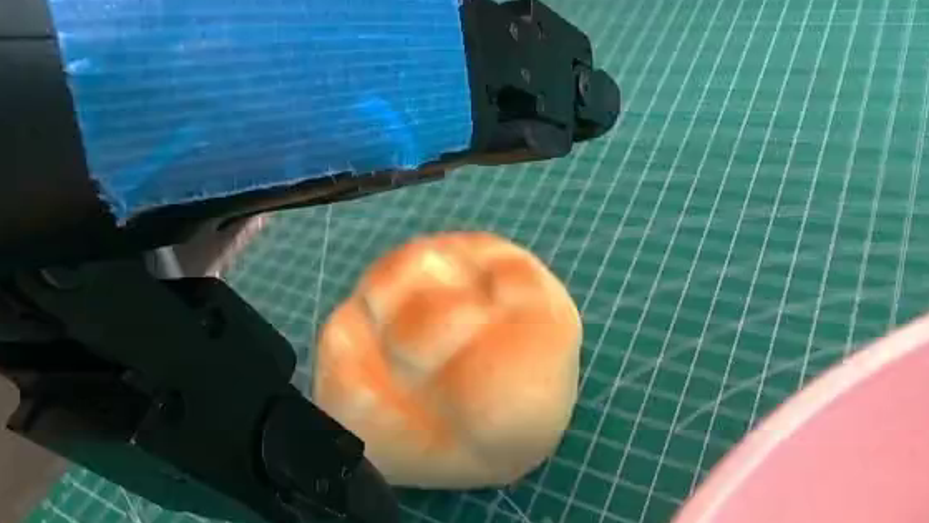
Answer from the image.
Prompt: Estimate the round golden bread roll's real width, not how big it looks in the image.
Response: roughly 75 millimeters

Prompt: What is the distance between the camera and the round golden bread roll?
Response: roughly 166 millimeters

